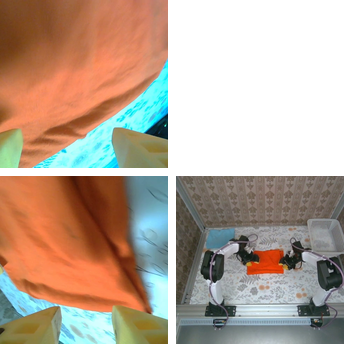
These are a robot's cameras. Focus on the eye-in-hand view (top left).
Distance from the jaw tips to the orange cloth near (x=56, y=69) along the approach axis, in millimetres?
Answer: The orange cloth near (x=56, y=69) lies ahead of the gripper tips, along the gripper axis, by 30mm.
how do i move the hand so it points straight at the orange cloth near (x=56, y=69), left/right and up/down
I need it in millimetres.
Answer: Centering the claw on the orange cloth near (x=56, y=69) means moving it 8mm left and 36mm up.
